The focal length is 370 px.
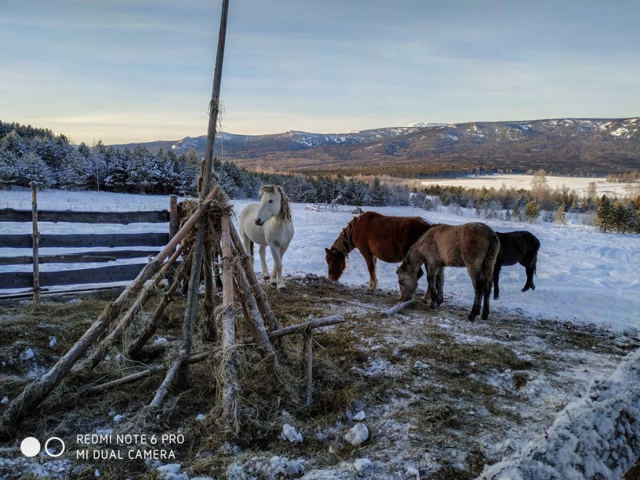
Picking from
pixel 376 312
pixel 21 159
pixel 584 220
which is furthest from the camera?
pixel 584 220

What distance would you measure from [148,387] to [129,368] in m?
0.38

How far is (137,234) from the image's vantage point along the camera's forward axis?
25.4 ft

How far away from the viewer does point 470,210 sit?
60.2 meters

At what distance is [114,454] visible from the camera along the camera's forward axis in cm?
284

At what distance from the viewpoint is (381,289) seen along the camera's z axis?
9.62 m

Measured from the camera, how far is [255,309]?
3.85 m

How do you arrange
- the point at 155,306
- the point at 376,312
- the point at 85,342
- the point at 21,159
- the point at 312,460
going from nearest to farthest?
the point at 312,460
the point at 85,342
the point at 155,306
the point at 376,312
the point at 21,159

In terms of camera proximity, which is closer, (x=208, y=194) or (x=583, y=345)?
(x=208, y=194)

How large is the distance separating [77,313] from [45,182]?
36429mm

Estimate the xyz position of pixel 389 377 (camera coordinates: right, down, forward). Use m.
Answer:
(0.80, 1.60, 4.25)

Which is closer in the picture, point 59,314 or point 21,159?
point 59,314

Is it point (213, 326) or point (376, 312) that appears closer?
point (213, 326)

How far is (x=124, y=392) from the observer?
12.1 ft

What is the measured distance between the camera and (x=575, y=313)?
296 inches

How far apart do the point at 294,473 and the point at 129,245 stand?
663 cm

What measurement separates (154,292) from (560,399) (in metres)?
4.42

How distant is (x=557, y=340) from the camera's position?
590cm

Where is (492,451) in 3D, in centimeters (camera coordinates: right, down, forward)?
(138, 169, 293)

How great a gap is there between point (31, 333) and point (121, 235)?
10.0ft

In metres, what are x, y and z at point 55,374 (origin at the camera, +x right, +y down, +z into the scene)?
(-2.45, 1.25, 3.42)

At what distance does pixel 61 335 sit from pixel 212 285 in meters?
2.36

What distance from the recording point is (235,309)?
147 inches
